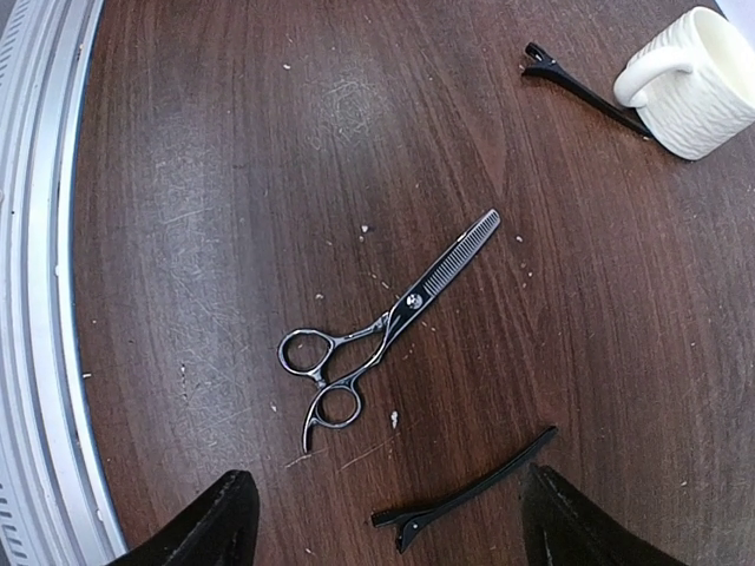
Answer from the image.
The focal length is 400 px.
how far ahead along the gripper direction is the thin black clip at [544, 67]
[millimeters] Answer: The fingertips would draw level with the thin black clip at [544, 67] after a forward move of 211 millimeters.
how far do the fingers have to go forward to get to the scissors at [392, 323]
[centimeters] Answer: The along-axis distance from the fingertips to the scissors at [392, 323] works out to 12.2 centimeters.
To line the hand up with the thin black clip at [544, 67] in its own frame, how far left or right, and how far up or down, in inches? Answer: Aligning the claw with the thin black clip at [544, 67] in the end effector's frame takes 4.3 inches right and 5.0 inches up.
